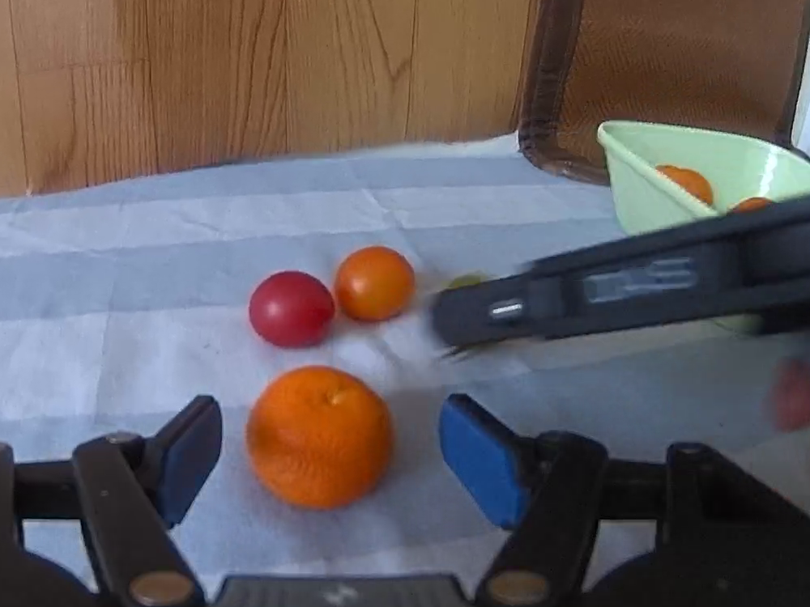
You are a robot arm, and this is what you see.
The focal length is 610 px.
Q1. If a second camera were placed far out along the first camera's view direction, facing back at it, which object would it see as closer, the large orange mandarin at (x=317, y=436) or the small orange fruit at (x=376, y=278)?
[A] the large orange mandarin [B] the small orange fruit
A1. B

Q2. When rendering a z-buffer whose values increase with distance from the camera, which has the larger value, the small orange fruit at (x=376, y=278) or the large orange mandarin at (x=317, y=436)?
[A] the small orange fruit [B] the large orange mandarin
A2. A

